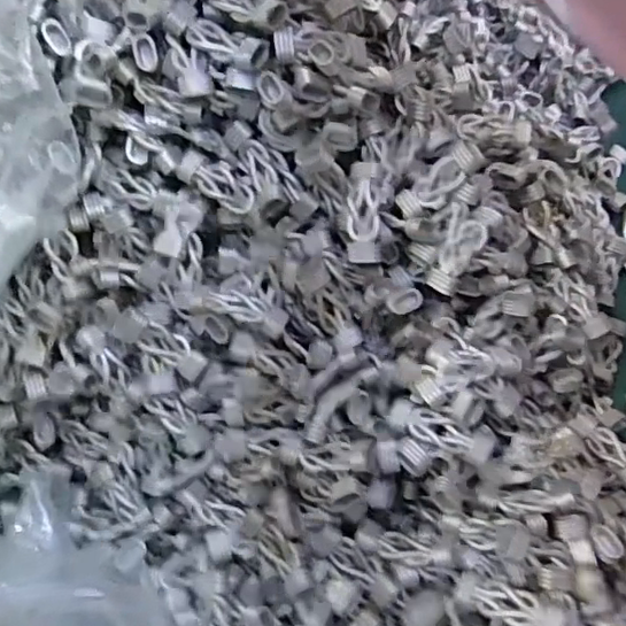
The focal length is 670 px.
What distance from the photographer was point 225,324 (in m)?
0.320

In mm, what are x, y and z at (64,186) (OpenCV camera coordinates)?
(-118, -61, 334)

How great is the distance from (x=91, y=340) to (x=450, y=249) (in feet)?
0.583

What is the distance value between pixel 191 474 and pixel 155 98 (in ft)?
0.596

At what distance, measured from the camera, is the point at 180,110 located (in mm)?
311

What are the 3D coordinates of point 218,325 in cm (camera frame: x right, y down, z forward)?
(-4.4, 0.6, 32.0)

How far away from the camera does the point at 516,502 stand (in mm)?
297

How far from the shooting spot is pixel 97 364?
33.2 cm

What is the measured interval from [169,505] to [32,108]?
199mm

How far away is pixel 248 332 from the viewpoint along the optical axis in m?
0.312

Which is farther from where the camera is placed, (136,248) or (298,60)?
(136,248)

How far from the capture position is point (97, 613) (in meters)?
0.314

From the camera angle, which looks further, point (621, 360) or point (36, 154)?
point (621, 360)

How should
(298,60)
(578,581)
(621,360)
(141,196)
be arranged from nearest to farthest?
(578,581) < (298,60) < (141,196) < (621,360)

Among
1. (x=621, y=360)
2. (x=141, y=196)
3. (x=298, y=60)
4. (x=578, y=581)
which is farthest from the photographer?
(x=621, y=360)

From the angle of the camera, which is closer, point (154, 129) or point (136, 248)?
point (154, 129)

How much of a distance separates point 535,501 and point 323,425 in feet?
0.339

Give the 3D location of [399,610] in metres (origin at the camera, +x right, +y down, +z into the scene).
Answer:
(0.039, 0.134, 0.296)

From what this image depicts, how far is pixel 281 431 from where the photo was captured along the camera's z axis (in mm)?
330

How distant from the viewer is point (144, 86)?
313 millimetres

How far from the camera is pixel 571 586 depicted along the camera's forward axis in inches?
10.60

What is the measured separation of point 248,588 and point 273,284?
0.466 feet

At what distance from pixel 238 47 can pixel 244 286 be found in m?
0.107
